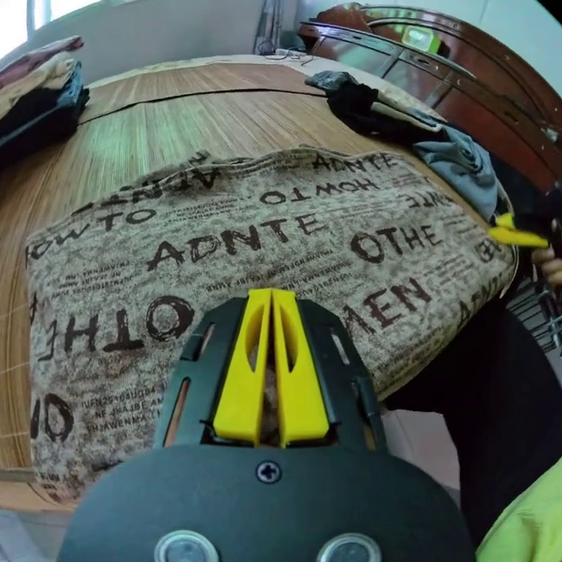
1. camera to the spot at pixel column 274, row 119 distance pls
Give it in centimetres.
~43.4 cm
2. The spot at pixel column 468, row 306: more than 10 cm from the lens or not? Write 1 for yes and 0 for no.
1
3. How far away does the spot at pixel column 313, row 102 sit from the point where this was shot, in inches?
~22.2 in
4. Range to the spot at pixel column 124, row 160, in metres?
~0.293 m
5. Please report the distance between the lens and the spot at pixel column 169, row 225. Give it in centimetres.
~21.2 cm
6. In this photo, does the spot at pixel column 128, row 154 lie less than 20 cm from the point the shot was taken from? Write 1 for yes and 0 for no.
0
